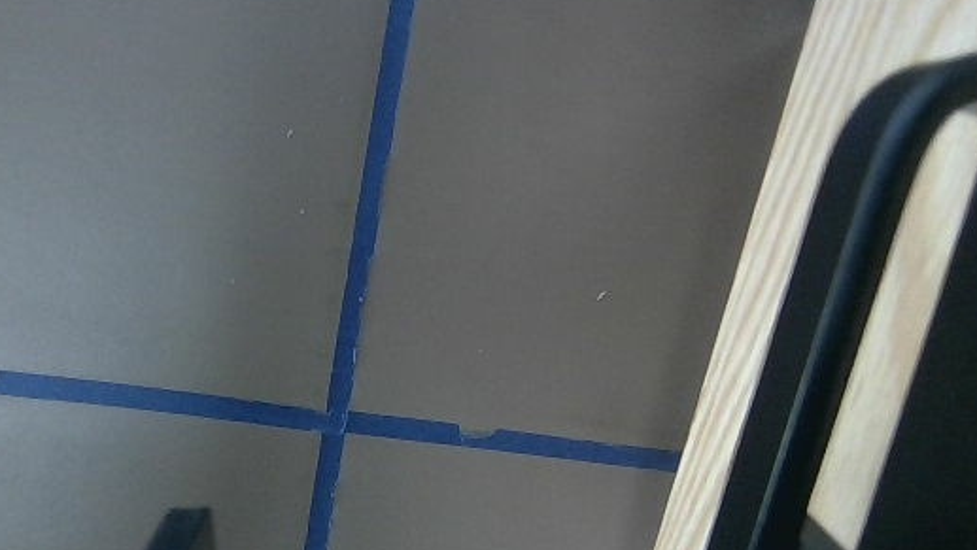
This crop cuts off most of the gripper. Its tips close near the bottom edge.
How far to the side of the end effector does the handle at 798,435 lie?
It comes to 4.2 cm to the right.
